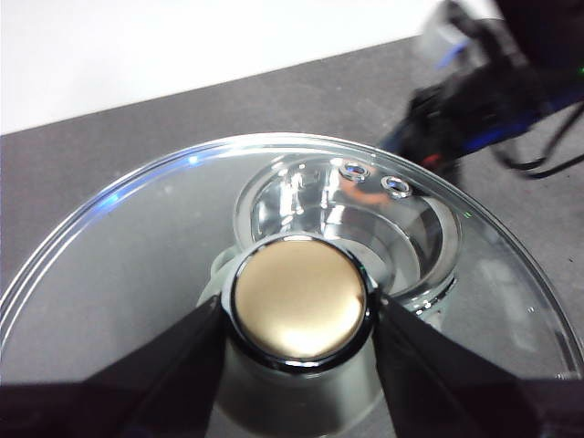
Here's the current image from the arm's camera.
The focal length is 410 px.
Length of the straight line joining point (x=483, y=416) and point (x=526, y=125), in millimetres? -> 313 mm
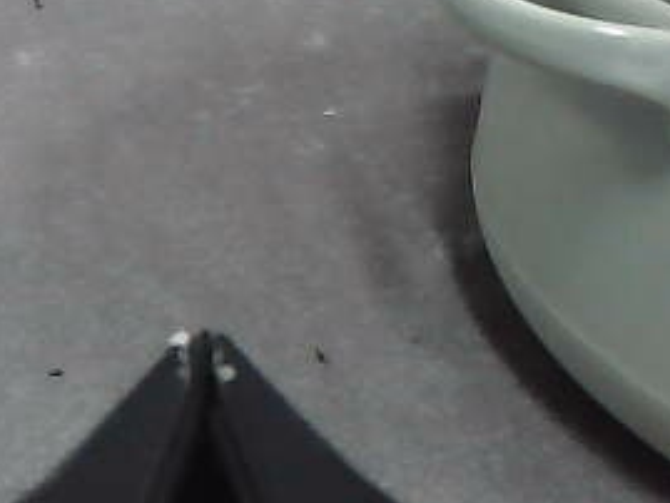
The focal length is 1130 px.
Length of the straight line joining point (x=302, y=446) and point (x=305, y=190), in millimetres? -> 279 mm
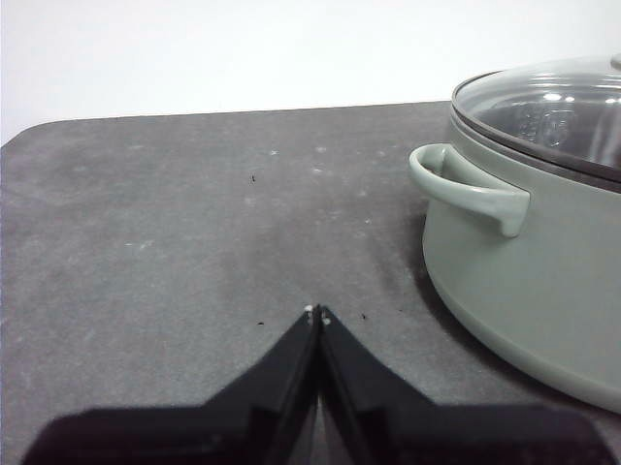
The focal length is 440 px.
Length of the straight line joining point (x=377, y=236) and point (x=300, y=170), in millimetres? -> 172 mm
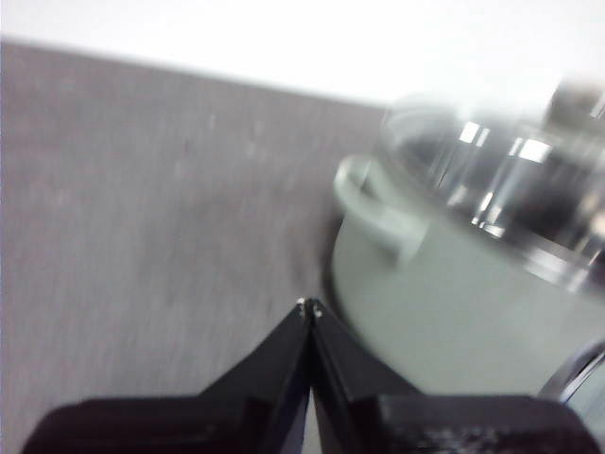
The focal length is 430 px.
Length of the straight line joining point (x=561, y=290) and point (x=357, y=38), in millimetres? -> 642 mm
